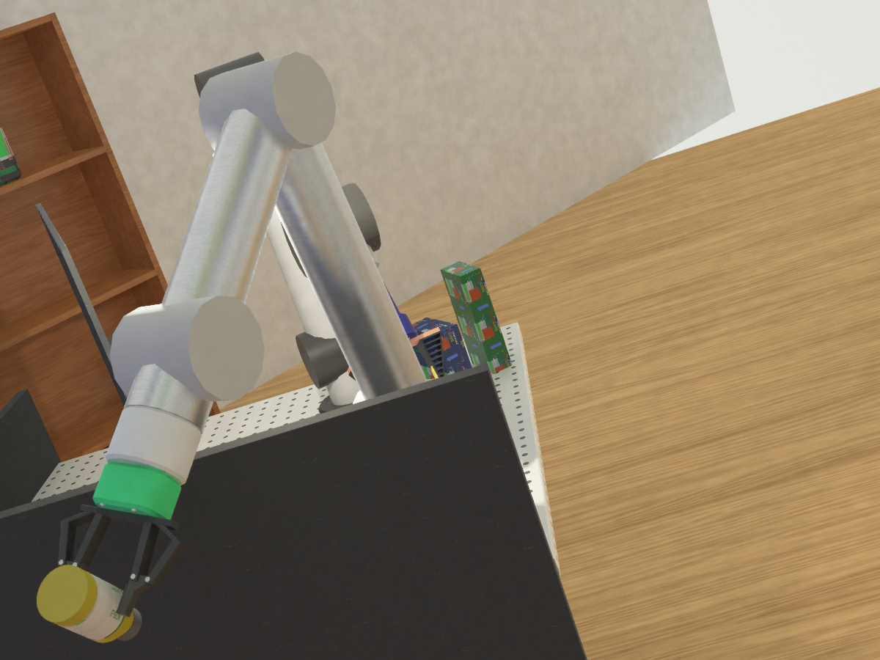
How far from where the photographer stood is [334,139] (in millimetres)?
5000

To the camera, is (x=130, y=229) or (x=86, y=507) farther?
(x=130, y=229)

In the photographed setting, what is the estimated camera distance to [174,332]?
1.122m

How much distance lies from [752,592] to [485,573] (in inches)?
55.40

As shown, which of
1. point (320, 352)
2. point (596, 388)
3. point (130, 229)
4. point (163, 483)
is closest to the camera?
point (163, 483)

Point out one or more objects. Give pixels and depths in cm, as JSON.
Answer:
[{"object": "box", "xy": [476, 316], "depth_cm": 199.7}]

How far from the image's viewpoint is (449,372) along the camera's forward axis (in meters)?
1.736

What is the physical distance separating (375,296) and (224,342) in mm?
271

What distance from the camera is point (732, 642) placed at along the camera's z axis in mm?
2374

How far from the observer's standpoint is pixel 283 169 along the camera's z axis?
1274mm

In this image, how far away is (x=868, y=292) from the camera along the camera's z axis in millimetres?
3743

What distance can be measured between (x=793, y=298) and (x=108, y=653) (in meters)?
3.007

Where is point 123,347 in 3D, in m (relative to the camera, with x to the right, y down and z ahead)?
(-0.292, 0.017, 1.158)

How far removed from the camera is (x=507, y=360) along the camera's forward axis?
2.030 metres

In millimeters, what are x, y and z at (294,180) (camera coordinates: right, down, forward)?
(-152, -156, 1311)

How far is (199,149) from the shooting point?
181.95 inches

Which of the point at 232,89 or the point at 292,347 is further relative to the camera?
the point at 292,347

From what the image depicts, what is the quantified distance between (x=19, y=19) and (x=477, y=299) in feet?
9.226
